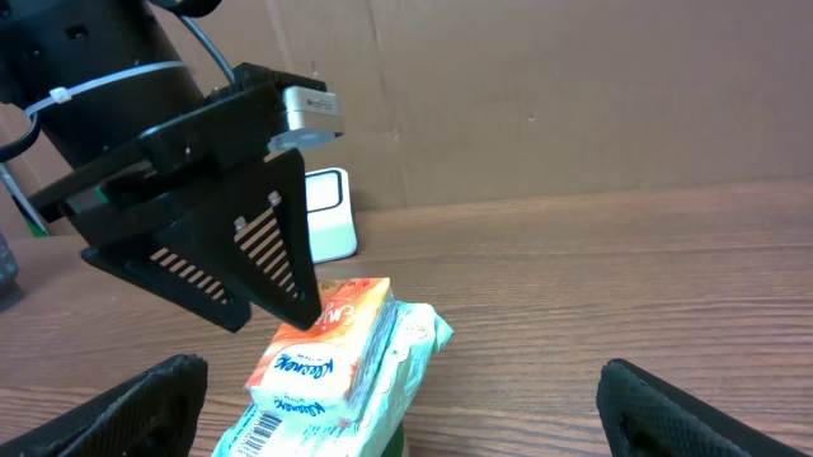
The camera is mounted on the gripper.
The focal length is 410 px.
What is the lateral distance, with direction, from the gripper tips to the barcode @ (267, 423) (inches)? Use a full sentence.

Centering the tool tip on the barcode @ (267, 423) calls for a sideways translation of 2.4 inches left.

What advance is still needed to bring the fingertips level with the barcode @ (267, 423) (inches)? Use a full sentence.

Along the gripper's pointing direction, the barcode @ (267, 423) lies ahead of the fingertips by 2.4 inches.

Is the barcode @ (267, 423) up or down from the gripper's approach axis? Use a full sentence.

To aim directly at the barcode @ (267, 423), the end effector must shift, in its own frame, down.

